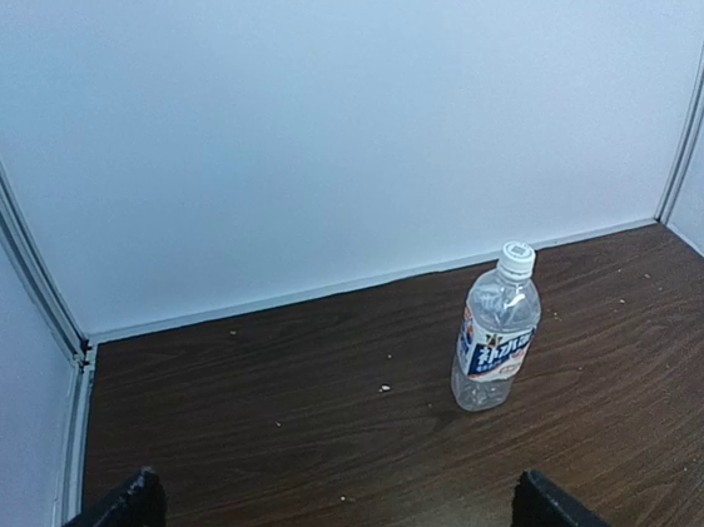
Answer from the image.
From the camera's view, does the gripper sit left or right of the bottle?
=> left
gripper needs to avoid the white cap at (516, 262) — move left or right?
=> left
